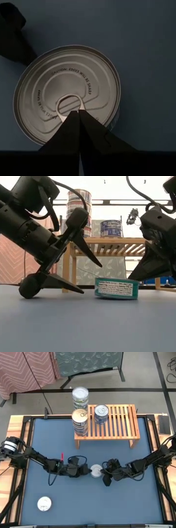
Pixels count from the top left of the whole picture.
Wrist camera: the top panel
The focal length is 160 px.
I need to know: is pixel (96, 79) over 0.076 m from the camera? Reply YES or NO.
YES
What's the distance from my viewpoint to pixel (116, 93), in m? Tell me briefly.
From where the picture was taken, pixel (116, 93) is about 0.111 m away.
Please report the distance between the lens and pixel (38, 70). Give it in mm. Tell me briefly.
From where the picture was taken, pixel (38, 70) is about 123 mm away.
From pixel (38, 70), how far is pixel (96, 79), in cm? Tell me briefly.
A string stretched from pixel (38, 70) to pixel (96, 79) would measure 4.7 cm.
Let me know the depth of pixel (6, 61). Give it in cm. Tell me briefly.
The range from the camera to pixel (6, 61) is 17.4 cm.
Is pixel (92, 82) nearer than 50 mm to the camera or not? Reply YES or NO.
NO
